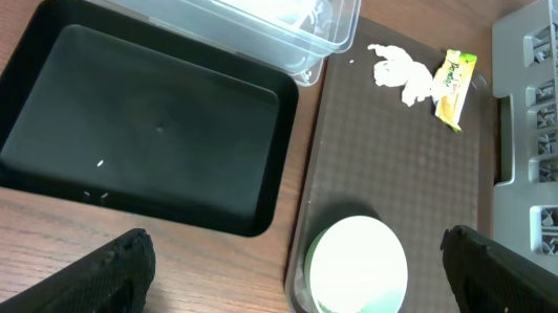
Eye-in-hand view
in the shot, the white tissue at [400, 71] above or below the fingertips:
Above.
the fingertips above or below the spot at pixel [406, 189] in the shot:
Below.
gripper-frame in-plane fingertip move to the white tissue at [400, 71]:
Right by 15cm / down by 8cm.
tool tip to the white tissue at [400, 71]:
44cm.
